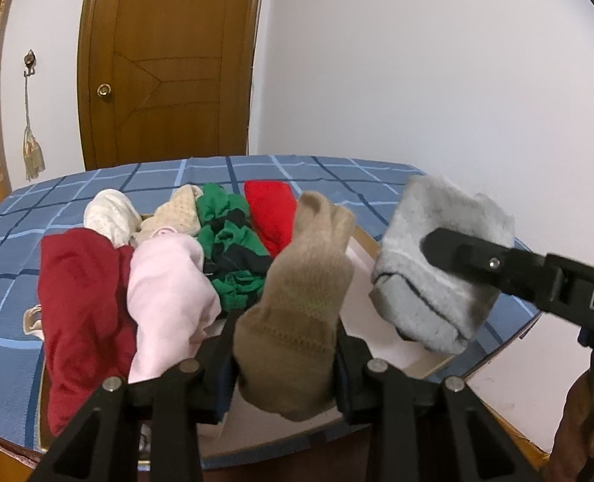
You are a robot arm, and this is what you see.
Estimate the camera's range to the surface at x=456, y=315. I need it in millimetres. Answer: 101 mm
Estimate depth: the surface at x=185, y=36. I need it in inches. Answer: 35.1 in
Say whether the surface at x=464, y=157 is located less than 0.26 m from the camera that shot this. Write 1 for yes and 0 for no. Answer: 0
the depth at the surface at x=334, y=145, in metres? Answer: 1.031 m
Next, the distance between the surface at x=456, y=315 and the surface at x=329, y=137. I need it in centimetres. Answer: 105.6 cm
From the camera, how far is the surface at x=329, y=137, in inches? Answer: 41.1 in
